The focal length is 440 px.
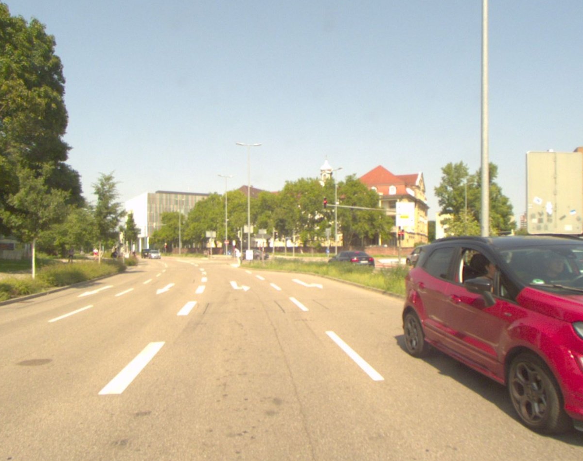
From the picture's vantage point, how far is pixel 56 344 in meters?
7.97

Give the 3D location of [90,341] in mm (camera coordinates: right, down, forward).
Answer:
(-3917, 2142, 8183)

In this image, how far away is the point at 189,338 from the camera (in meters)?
8.32

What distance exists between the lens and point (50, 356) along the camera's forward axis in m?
6.96

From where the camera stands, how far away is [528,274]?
17.8ft

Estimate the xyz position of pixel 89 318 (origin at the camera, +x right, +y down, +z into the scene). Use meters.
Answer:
(-5.32, 2.30, 11.09)

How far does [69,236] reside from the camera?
59.6m

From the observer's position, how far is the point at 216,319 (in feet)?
34.2

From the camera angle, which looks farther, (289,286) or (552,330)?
(289,286)

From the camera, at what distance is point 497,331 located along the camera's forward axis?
4.11 meters

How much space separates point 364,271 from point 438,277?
48.1 ft

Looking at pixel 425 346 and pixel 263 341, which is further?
pixel 263 341

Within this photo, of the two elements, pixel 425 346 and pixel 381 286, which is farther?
pixel 381 286

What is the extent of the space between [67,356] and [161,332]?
2.15 m

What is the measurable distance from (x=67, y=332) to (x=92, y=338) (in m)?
1.14

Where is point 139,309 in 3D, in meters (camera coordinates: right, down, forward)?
(-4.55, 2.33, 12.70)

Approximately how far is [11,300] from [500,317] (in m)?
15.8

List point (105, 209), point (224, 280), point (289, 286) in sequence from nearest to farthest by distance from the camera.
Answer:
point (289, 286) < point (224, 280) < point (105, 209)

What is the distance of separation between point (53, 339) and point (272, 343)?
4459 mm

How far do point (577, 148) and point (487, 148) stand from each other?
21771 mm

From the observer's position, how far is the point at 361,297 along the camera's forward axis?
14278 millimetres

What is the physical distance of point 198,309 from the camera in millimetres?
12377

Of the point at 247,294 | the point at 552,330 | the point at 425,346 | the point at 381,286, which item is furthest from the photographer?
the point at 247,294
